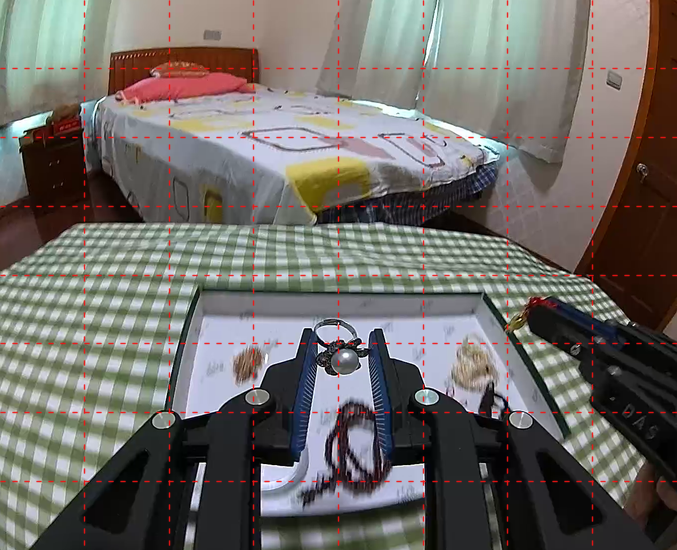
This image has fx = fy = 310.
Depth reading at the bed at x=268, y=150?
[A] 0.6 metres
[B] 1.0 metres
[A]
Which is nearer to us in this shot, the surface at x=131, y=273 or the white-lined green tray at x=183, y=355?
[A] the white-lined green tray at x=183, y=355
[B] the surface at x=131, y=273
[A]
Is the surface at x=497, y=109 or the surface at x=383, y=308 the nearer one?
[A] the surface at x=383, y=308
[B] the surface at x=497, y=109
[A]
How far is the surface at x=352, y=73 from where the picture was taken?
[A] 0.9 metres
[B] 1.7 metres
[B]
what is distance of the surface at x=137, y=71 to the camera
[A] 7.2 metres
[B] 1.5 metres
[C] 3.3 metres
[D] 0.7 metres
[B]
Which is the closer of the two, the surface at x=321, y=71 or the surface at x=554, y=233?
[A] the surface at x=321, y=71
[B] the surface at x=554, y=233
[B]
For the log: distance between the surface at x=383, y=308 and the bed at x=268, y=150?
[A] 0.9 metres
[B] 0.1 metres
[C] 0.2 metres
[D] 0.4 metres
[D]
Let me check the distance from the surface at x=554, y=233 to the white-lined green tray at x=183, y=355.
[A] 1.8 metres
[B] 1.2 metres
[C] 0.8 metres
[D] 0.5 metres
[A]
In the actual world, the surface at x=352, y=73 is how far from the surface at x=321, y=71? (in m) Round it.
0.3 metres
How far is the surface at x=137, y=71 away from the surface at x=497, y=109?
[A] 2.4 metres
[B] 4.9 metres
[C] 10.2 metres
[A]
